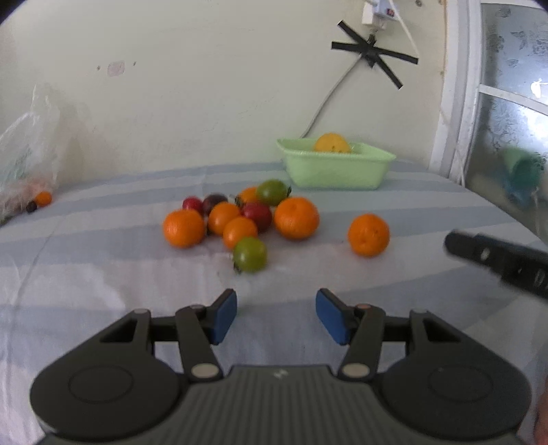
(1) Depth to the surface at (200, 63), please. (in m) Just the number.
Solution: 0.368
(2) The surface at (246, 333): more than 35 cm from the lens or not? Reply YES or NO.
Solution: NO
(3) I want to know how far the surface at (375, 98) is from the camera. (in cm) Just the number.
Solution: 48.1
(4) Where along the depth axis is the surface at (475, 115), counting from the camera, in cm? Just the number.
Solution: 45.8
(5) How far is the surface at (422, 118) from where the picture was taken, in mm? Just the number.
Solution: 532
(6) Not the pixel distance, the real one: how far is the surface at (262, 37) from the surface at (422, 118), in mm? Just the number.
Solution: 433
